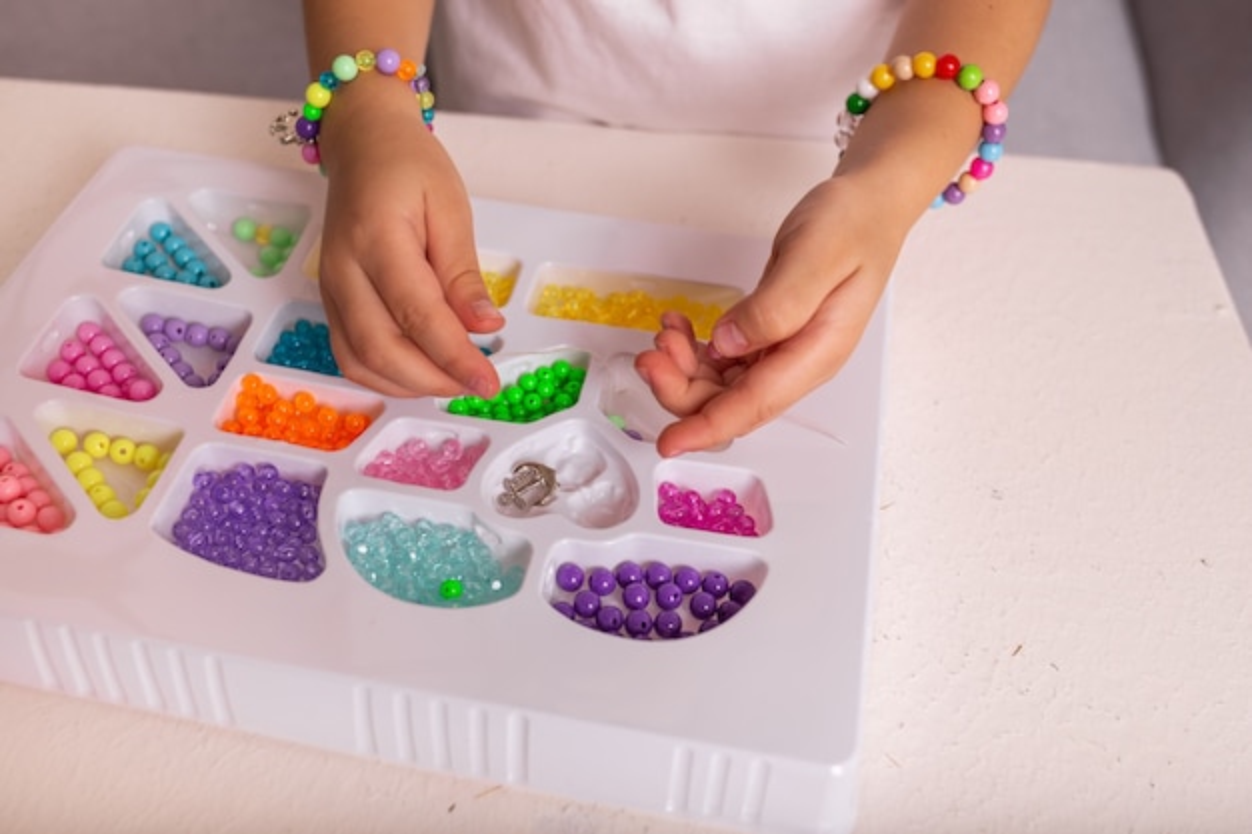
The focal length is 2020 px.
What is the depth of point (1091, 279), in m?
0.733
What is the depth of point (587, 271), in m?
0.703
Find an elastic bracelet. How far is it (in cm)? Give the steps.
Location: (943, 73)
Edge pixels: (863, 79), (1003, 145)
Size in the image = √((1003 − 863)² + (145 − 79)²) = 155 px
Real size ≈ 5.3 cm
Distance = focal length × real size / size in the image = 2020 × 5.3 / 155 = 69.1 cm
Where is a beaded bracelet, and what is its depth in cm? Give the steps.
Location: (337, 79)
Edge pixels: (271, 133), (425, 65)
Size in the image = √((425 − 271)² + (133 − 65)²) = 168 px
Real size ≈ 5.8 cm
Distance = focal length × real size / size in the image = 2020 × 5.8 / 168 = 69.7 cm
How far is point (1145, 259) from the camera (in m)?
0.741
